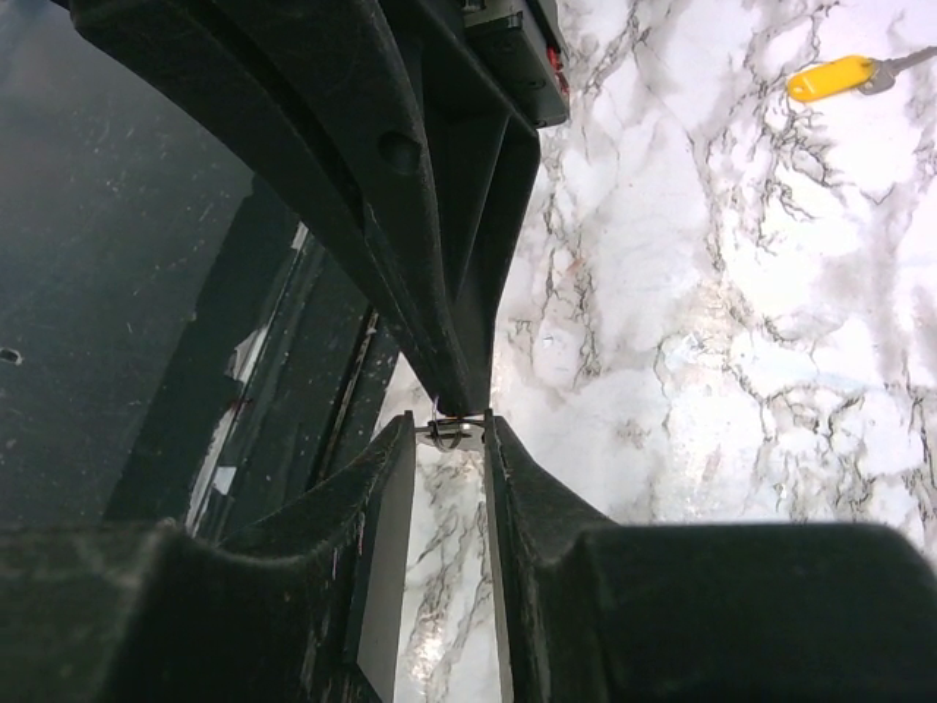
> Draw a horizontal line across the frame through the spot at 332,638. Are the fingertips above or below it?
above
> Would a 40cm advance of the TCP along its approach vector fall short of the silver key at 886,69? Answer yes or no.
no
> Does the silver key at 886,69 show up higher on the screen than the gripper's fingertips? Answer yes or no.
yes
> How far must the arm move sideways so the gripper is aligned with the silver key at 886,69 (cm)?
right by 26.2cm
